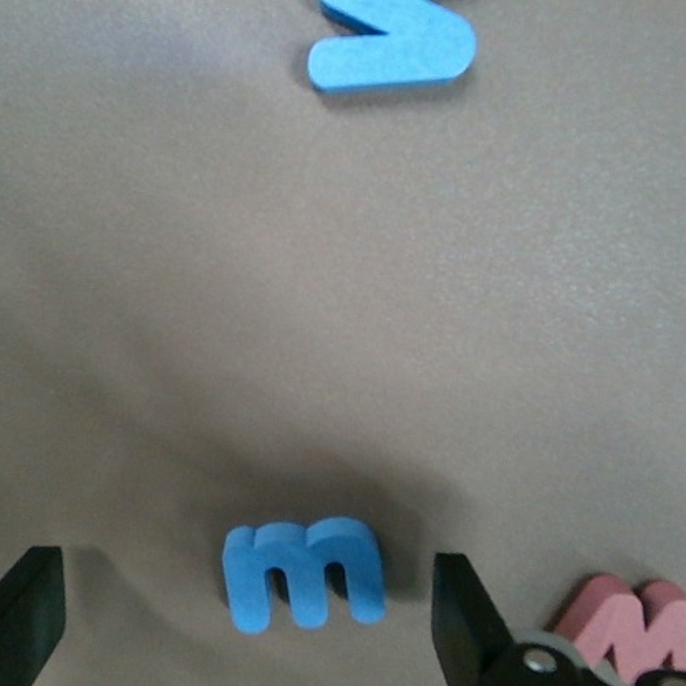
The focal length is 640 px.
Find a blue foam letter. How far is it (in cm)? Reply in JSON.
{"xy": [302, 550], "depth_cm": 14.6}
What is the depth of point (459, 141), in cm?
13.2
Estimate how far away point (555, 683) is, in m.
0.099
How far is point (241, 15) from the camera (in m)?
0.127
